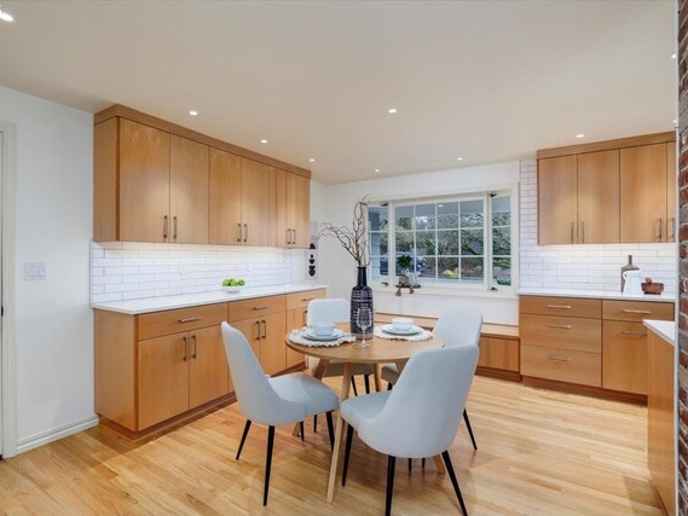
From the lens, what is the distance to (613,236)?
358 centimetres

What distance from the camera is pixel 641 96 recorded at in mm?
2560

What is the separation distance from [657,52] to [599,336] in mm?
2346

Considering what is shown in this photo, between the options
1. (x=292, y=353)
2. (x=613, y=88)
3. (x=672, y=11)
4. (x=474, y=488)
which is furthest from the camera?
(x=292, y=353)

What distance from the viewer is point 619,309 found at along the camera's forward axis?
3.30 metres

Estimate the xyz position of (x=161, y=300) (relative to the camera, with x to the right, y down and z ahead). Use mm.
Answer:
(-1512, 350, 2976)

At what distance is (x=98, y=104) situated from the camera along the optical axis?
2565mm

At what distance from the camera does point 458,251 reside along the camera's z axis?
459cm

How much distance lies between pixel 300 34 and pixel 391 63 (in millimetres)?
553

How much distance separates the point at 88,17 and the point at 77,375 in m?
2.36

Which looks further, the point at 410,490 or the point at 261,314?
the point at 261,314

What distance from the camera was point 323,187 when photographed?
543 centimetres

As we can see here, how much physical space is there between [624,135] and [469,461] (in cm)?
316

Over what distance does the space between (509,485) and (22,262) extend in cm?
332

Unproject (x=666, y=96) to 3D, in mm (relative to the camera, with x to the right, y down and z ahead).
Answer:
(2180, -1096, 2547)

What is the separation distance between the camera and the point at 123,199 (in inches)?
104

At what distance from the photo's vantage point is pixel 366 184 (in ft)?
16.7

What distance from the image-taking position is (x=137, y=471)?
7.05 feet

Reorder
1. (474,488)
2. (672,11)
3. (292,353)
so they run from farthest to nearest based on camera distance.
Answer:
(292,353), (474,488), (672,11)

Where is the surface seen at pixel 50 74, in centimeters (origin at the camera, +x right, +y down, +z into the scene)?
(-176, -110, 214)

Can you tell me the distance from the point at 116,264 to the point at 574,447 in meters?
3.61

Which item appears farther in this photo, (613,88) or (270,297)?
(270,297)

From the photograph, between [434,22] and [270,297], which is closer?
[434,22]
